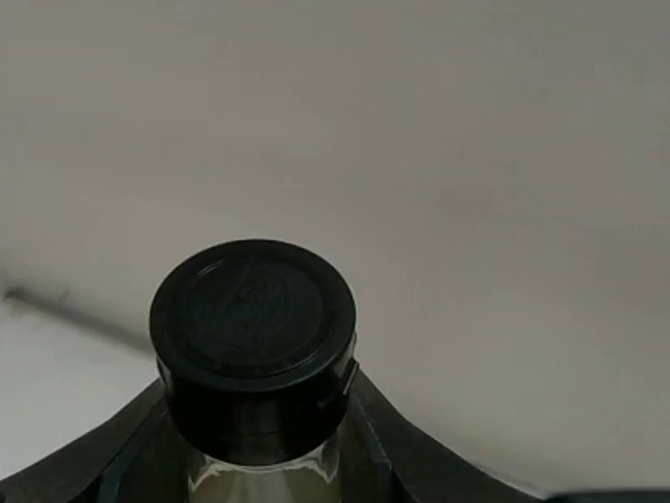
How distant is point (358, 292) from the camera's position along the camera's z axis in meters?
0.57

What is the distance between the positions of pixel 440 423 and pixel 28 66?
508mm

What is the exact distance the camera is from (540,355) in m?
0.53

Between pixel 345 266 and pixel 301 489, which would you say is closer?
pixel 301 489

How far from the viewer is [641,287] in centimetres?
45.5

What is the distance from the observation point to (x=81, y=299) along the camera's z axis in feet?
2.51

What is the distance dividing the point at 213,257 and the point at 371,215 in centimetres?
40.6

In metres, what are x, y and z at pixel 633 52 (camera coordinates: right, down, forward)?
(0.164, -0.109, 0.370)

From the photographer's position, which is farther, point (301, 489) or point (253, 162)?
point (253, 162)

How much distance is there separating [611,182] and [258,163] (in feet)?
0.86

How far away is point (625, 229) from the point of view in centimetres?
43.5

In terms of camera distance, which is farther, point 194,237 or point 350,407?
point 194,237

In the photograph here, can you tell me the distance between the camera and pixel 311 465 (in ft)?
0.36

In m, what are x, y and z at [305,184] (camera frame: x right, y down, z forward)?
(-0.025, -0.053, 0.518)

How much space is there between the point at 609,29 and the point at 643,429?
1.069 ft

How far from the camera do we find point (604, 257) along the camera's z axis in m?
0.45

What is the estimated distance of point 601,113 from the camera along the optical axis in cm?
39.7
